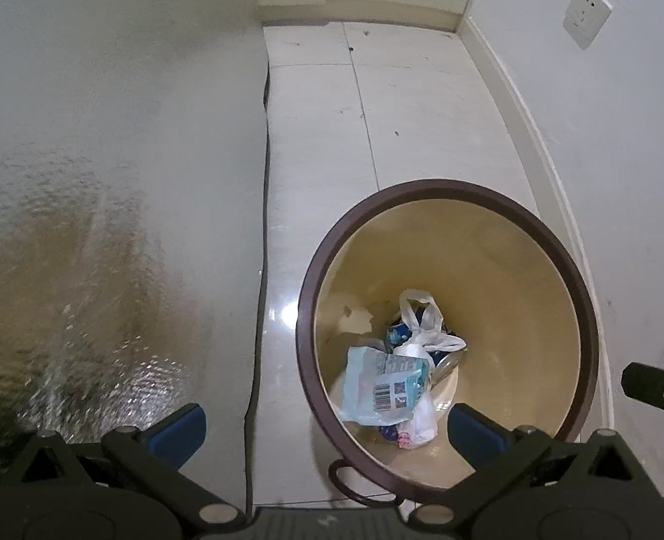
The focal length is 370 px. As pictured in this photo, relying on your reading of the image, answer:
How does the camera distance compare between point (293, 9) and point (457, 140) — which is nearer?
point (457, 140)

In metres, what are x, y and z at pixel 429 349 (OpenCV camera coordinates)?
(0.123, 0.098, 0.441)

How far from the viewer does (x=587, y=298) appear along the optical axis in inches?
10.44

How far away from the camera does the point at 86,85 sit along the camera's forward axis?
11.9 centimetres

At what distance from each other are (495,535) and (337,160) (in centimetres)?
61.6

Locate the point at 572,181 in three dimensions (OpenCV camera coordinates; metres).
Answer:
(0.413, -0.169, 0.526)

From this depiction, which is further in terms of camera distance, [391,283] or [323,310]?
[391,283]

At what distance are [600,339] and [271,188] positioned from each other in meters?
0.59

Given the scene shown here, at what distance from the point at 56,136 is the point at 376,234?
9.67 inches

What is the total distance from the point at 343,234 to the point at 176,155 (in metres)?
0.13

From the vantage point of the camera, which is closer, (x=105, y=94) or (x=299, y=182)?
(x=105, y=94)

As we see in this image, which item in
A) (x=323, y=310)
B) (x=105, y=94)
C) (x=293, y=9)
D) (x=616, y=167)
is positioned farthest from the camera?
(x=293, y=9)

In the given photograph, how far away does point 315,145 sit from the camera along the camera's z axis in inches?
24.59

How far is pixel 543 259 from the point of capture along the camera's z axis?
29.8 cm

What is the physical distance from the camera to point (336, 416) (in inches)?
8.78

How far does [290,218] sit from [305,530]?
53.4 centimetres

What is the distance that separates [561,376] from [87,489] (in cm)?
34.6

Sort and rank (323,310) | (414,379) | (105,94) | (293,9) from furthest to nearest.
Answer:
(293,9) > (414,379) > (323,310) > (105,94)

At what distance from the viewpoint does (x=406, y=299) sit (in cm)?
44.1

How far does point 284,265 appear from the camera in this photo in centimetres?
53.7

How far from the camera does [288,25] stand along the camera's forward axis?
2.534ft

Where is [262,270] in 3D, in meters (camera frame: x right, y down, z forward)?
(-0.100, 0.000, 0.526)

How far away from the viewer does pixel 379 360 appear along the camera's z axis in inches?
15.63
